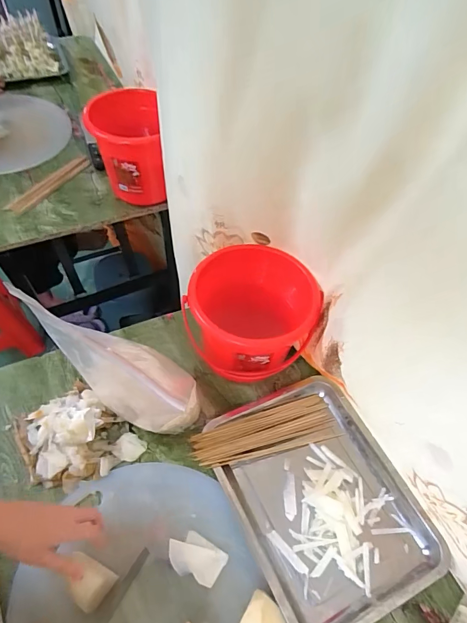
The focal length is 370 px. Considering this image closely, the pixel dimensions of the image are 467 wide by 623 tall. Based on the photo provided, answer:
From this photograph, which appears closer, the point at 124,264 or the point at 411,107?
the point at 411,107

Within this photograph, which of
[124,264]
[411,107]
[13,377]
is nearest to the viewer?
[411,107]

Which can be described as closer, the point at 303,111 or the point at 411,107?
the point at 411,107

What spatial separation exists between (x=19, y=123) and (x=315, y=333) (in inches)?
41.59

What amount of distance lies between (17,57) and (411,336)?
1422 mm

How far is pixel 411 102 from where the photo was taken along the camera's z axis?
1.257 ft

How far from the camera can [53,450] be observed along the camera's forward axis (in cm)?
54.4

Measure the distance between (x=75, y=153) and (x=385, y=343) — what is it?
3.186 ft

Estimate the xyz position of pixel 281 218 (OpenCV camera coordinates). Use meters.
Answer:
(0.072, -0.127, 0.598)

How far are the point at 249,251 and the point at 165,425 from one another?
1.051 feet

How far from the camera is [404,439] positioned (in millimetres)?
443

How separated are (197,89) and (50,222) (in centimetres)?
56.0

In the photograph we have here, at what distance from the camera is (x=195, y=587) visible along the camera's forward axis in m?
0.453

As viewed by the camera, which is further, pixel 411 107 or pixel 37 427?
pixel 37 427

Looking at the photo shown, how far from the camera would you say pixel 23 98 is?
1242 mm

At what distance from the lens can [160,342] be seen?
2.369 feet

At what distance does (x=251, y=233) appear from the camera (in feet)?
2.122

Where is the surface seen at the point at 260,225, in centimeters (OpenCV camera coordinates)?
(4.2, -12.3, 63.0)

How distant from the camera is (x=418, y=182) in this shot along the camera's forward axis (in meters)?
0.374

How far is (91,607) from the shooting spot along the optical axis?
0.423m

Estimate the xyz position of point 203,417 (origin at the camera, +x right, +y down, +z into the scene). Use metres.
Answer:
(-0.050, 0.188, 0.609)

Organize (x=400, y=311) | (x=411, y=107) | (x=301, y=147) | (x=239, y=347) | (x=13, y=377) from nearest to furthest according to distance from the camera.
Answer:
(x=411, y=107) < (x=400, y=311) < (x=301, y=147) < (x=239, y=347) < (x=13, y=377)

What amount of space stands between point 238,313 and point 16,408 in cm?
42.8
